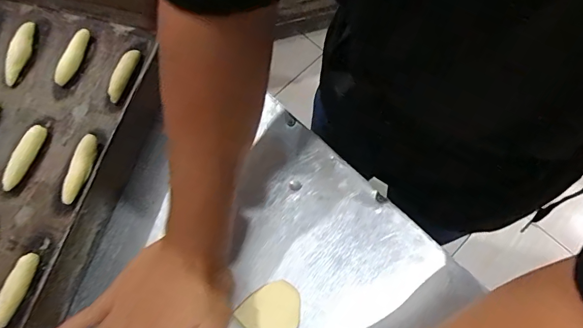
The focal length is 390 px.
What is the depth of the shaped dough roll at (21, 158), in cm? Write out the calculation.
Opposite edges: (42, 125), (2, 189)
True size ≈ 7.7 cm
Apparent size = sqrt((42 - 2)^2 + (189 - 125)^2) = 75 px
Depth = focal length * true size / apparent size = 390 * 7.7 / 75 = 40.0 cm
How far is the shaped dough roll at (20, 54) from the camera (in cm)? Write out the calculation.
Opposite edges: (28, 21), (9, 87)
True size ≈ 7.6 cm
Apparent size = sqrt((28 - 9)^2 + (87 - 21)^2) = 69 px
Depth = focal length * true size / apparent size = 390 * 7.6 / 69 = 43.0 cm
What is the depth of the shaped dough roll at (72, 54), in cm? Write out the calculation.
Opposite edges: (87, 29), (57, 84)
True size ≈ 7.0 cm
Apparent size = sqrt((87 - 57)^2 + (84 - 29)^2) = 63 px
Depth = focal length * true size / apparent size = 390 * 7.0 / 63 = 43.3 cm
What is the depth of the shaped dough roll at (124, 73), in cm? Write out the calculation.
Opposite edges: (136, 49), (110, 101)
True size ≈ 6.3 cm
Apparent size = sqrt((136 - 110)^2 + (101 - 49)^2) = 58 px
Depth = focal length * true size / apparent size = 390 * 6.3 / 58 = 42.4 cm
